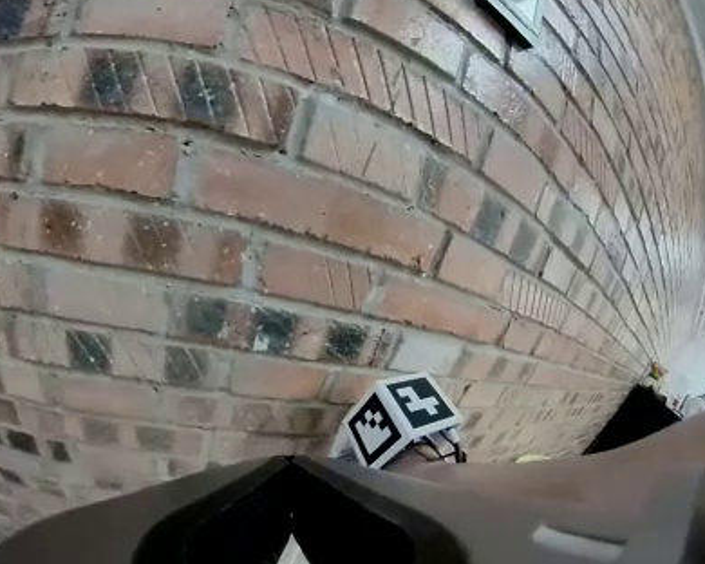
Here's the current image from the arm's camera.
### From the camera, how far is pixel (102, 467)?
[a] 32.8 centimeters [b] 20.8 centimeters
[b]

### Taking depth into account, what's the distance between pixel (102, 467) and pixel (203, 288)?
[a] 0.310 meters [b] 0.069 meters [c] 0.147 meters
[a]

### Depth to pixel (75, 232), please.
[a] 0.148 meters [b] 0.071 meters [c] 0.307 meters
[a]

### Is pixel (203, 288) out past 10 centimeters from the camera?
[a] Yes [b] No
[a]

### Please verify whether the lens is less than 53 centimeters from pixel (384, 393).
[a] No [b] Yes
[b]

